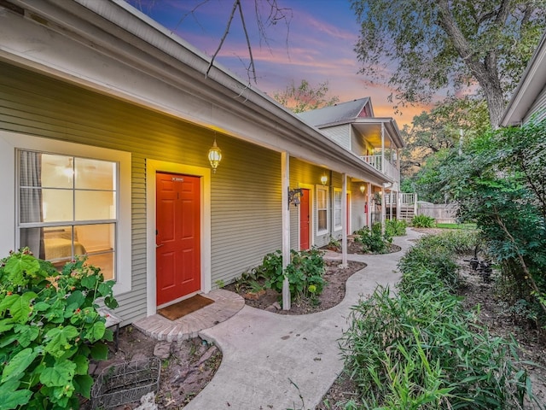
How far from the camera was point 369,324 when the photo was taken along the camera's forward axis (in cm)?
240

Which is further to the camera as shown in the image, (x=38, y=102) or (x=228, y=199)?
(x=228, y=199)

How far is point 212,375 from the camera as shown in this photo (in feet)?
7.86

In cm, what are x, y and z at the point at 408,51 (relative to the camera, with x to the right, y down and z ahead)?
(511, -578, 959)

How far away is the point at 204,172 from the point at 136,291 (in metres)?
2.01

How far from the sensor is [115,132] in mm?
3029

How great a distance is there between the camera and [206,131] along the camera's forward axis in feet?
13.9

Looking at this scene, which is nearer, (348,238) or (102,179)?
(102,179)

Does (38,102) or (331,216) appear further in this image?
(331,216)

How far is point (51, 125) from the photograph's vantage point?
2.52 m

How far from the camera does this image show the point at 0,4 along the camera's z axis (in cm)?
122

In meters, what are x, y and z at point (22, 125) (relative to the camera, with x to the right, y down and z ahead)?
(-2.31, -0.73, 2.34)

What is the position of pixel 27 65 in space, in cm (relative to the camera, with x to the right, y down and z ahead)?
(-136, -78, 141)

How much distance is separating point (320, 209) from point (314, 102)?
1547 cm

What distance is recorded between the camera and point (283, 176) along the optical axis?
3.83 metres

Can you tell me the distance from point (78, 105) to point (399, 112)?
11194mm

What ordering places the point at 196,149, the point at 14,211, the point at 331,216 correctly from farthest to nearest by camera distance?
the point at 331,216, the point at 196,149, the point at 14,211

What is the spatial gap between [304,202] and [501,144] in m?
5.11

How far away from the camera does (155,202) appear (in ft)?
11.6

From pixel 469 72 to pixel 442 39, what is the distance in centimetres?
155

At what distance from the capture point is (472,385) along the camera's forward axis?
1.76 metres

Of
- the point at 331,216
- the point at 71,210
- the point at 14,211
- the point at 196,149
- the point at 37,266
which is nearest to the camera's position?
the point at 37,266

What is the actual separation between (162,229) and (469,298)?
492 centimetres
